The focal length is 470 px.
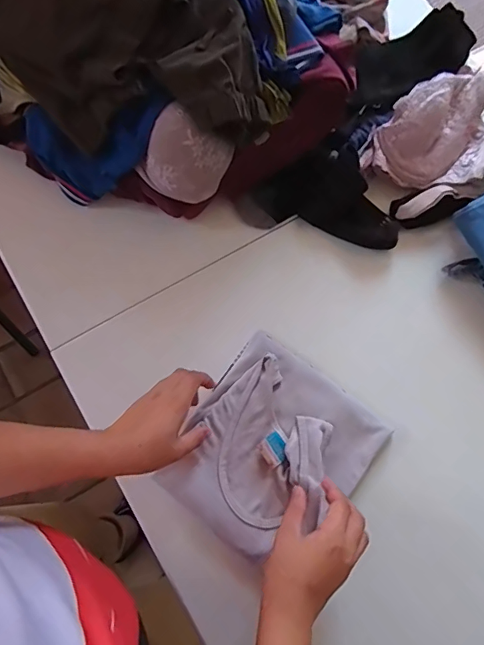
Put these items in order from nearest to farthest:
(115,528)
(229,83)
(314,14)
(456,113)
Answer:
(229,83) → (314,14) → (456,113) → (115,528)

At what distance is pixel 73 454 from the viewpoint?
0.412m

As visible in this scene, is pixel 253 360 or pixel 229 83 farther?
pixel 253 360

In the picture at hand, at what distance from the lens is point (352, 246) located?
0.641 meters

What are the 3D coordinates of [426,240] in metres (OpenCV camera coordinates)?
(0.252, -0.113, 0.643)

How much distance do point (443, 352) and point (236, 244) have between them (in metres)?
0.314

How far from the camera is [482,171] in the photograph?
0.603 m

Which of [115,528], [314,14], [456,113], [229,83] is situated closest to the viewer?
[229,83]

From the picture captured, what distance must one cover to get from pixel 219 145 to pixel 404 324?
32.8 centimetres

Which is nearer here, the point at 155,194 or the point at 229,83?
the point at 229,83

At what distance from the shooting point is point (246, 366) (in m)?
0.576

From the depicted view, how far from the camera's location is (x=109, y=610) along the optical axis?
1.180 feet

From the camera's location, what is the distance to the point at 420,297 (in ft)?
2.047

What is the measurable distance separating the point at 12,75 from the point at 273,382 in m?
0.513

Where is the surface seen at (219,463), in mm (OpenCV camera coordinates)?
(-26, 162, 540)

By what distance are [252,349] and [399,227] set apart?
26.2 centimetres

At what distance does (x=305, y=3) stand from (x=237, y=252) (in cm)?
30.9

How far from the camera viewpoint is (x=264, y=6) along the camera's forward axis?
1.771 ft

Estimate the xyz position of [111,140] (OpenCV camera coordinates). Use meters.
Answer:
(-0.151, -0.210, 0.541)

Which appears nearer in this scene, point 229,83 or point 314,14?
point 229,83

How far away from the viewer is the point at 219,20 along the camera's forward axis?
1.709 feet

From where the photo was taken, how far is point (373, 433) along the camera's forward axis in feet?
1.848

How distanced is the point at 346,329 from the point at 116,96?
1.280ft
